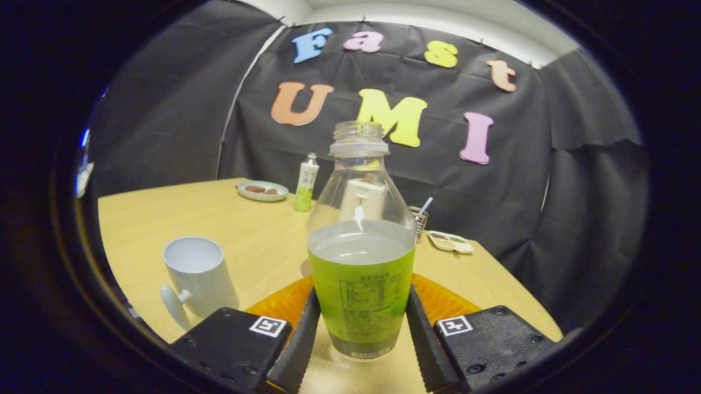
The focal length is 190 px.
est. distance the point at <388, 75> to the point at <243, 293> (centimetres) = 106.6
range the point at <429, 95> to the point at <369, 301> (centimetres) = 97.3
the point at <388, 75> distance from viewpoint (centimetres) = 76.3
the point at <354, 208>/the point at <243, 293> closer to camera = point at <354, 208>
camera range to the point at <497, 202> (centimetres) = 66.5
